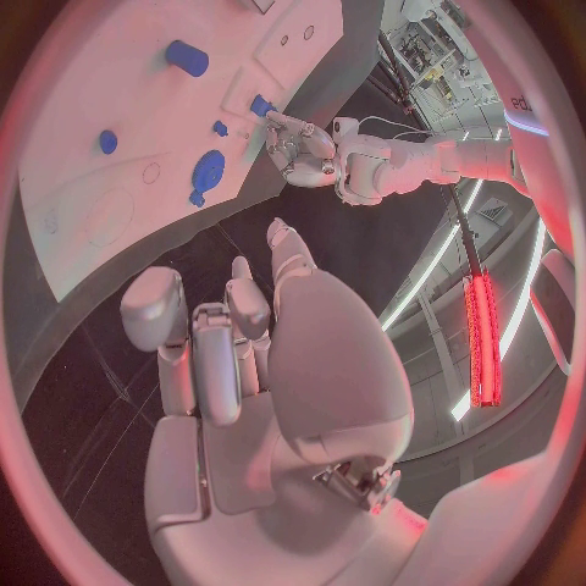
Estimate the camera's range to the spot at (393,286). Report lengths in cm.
109.7 cm
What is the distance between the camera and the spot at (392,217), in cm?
91.4 cm
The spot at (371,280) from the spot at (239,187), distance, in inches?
40.6 in
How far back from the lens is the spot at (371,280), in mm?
1095 mm
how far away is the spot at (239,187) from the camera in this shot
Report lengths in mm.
384 mm
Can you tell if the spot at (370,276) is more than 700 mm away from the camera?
Yes
